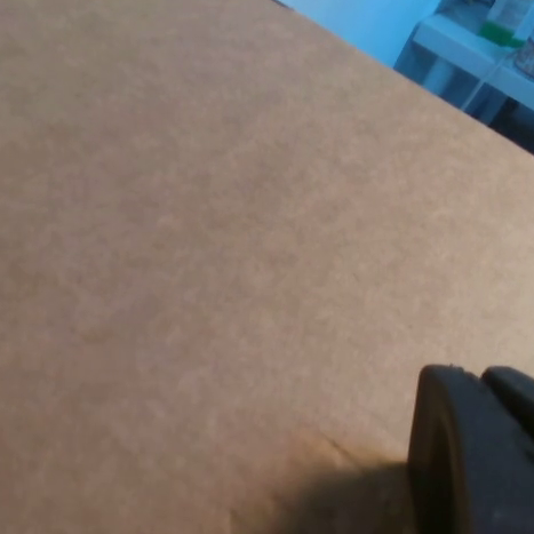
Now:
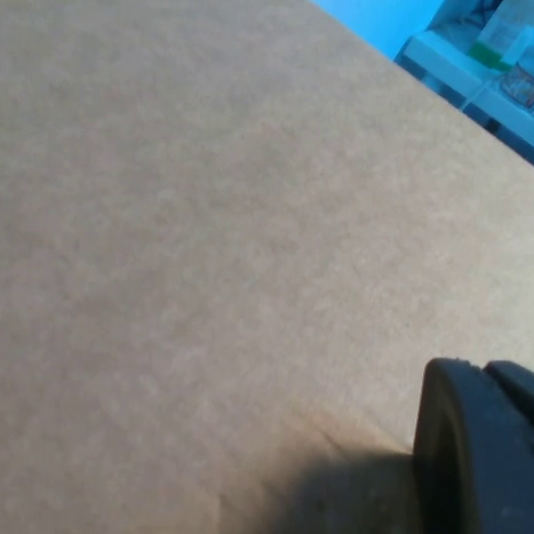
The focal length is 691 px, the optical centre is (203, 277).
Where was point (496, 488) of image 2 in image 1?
on the gripper
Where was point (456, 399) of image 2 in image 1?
on the gripper
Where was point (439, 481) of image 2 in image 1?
on the gripper
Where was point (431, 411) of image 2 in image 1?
on the gripper
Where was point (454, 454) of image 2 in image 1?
on the gripper
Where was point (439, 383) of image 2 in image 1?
on the gripper
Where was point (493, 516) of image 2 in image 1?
on the gripper
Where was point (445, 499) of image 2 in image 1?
on the gripper
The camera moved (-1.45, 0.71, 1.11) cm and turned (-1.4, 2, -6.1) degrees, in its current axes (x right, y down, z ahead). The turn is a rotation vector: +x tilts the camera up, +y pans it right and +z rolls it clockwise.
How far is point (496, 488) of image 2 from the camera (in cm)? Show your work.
In image 1: it moves with the camera, so can't triangulate
Depth: about 8.0 cm
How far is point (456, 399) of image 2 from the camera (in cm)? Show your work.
In image 1: it moves with the camera, so can't triangulate
Depth: about 10.3 cm
